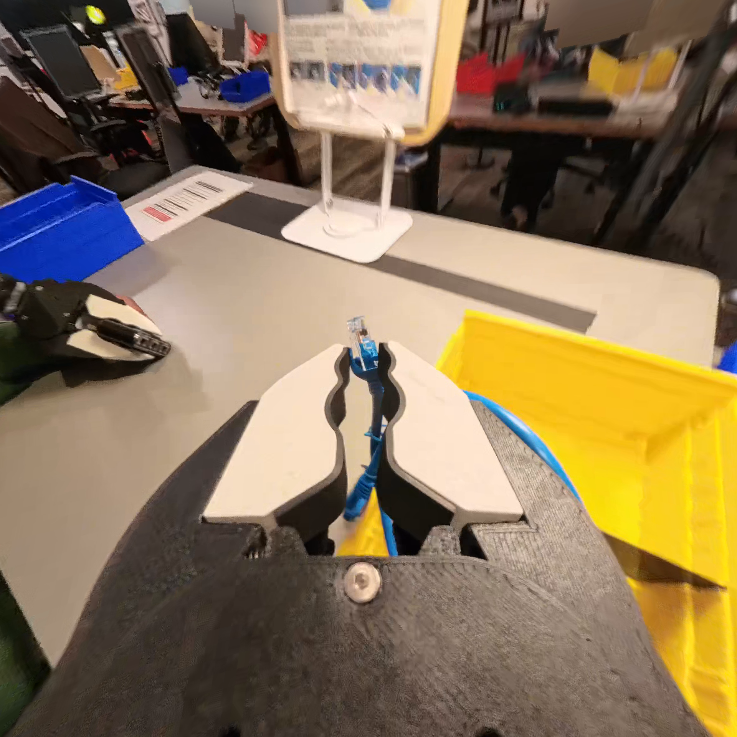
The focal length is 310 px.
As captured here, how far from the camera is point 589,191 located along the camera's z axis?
2.110 metres

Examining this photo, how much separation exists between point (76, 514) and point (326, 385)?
41.1cm

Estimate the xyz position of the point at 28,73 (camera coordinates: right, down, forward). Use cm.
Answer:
(-260.8, -225.8, 237.0)

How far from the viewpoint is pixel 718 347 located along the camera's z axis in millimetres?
1290

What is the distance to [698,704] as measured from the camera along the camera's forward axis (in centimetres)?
16.9

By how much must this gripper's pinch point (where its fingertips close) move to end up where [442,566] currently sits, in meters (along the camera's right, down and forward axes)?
(0.014, 0.042, -0.092)

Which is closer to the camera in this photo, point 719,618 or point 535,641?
point 535,641

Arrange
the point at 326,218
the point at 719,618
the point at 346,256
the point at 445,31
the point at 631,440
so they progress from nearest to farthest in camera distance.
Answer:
the point at 719,618 → the point at 631,440 → the point at 445,31 → the point at 346,256 → the point at 326,218

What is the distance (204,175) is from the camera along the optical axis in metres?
0.857

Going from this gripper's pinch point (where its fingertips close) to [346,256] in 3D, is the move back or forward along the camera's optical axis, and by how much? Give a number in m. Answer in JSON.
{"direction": "forward", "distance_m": 0.407}

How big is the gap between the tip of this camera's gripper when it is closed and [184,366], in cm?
40.0

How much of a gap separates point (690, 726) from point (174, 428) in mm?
448

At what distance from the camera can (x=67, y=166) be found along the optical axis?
188.1 centimetres

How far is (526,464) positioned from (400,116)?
1.760 feet

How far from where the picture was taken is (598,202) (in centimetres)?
203.7

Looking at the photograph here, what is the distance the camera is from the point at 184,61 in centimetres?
402.3

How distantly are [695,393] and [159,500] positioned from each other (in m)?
0.352

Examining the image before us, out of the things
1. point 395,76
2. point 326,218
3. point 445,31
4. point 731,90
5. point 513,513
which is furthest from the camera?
point 731,90

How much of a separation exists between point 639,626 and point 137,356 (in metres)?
0.517

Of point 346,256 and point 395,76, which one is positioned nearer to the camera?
point 395,76

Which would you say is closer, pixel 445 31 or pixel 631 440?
pixel 631 440

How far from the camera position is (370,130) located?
471 millimetres

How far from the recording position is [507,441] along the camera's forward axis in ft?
0.264

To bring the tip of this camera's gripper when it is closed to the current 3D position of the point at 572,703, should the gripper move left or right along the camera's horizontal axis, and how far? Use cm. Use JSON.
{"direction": "right", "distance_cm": 2.7}

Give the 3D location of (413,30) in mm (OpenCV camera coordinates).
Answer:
(56, -421, 385)

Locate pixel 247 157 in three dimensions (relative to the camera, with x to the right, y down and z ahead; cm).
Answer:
(-130.9, -228.3, 334.1)

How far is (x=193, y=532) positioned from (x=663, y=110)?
1817 millimetres
